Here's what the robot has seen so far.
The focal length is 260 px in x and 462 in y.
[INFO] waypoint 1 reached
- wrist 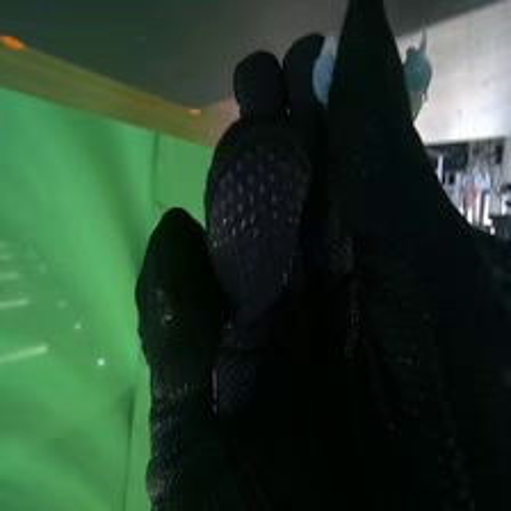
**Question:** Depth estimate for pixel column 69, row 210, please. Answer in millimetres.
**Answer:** I'd estimate 939 mm.

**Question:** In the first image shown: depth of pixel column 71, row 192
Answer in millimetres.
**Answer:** I'd estimate 939 mm.

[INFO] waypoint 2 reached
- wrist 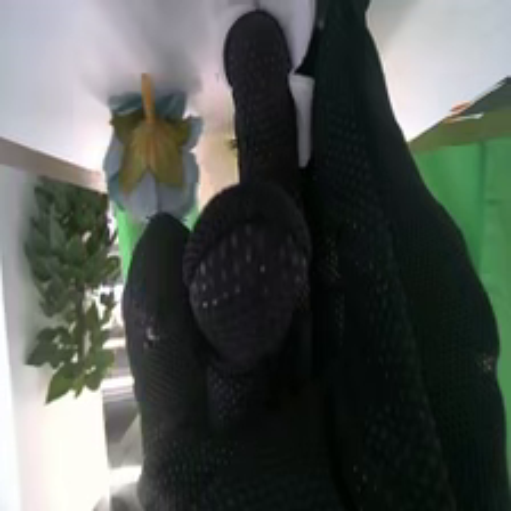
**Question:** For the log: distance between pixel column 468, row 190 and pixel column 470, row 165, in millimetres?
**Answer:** I'd say 61 mm.

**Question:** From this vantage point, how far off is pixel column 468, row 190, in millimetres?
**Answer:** Around 1101 mm.

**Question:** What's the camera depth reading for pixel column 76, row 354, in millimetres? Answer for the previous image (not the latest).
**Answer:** It's about 985 mm away.

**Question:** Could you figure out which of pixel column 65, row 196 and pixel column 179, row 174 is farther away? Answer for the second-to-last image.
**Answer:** pixel column 179, row 174

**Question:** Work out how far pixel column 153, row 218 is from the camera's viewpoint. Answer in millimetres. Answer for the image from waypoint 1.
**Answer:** Somewhere near 1178 mm.

